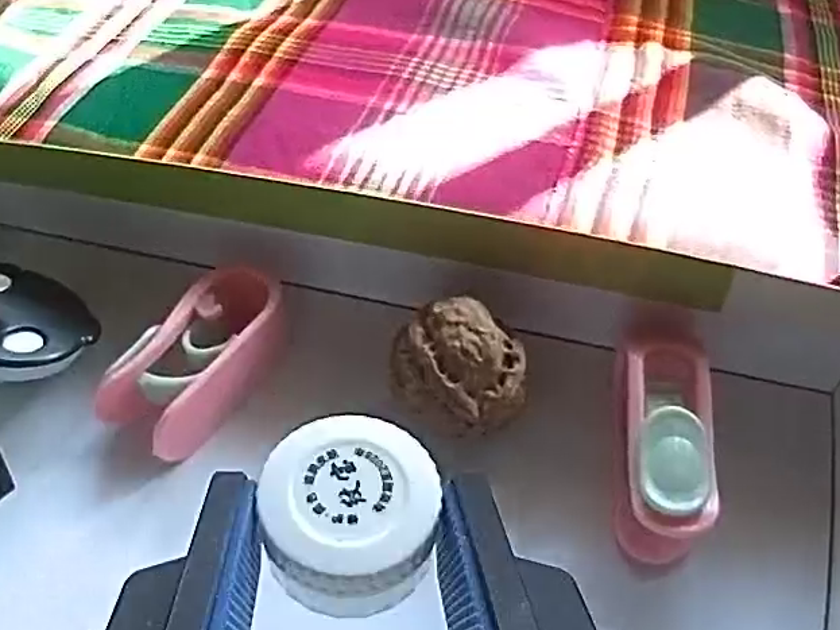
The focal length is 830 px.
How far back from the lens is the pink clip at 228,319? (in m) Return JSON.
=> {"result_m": 0.191}
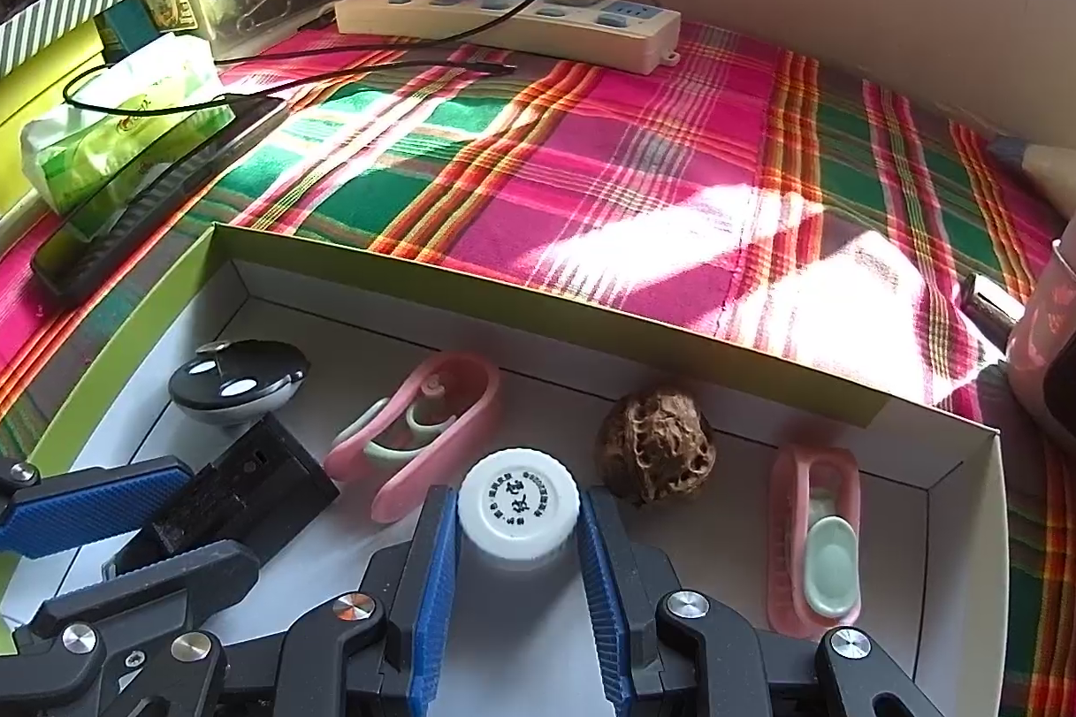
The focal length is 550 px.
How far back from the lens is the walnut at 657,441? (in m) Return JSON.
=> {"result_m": 0.113}
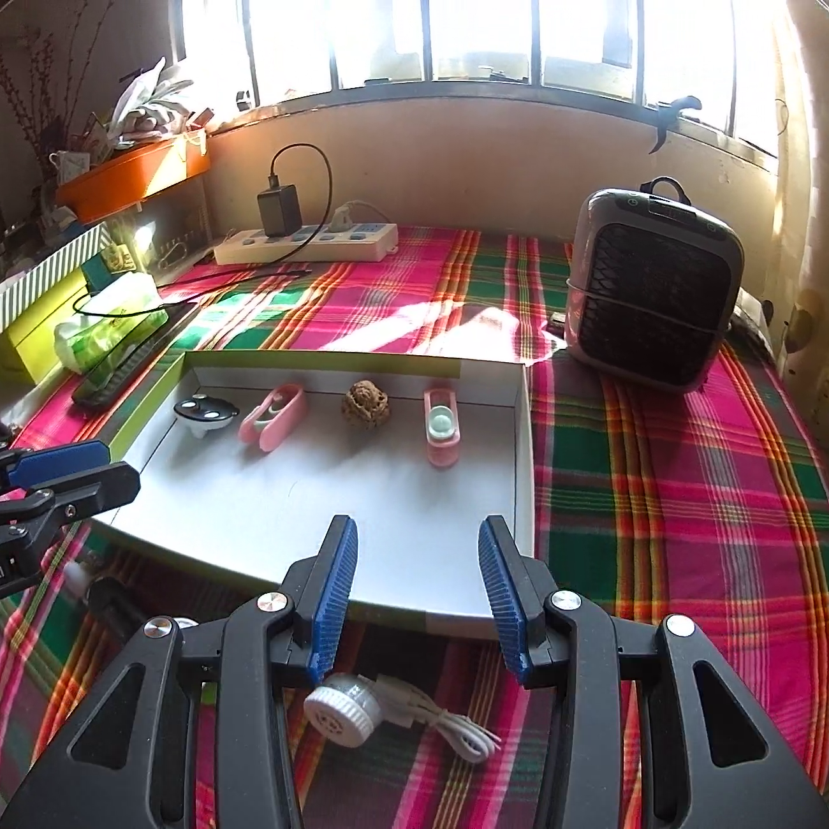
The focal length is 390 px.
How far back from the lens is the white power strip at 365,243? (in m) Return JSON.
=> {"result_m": 0.406}
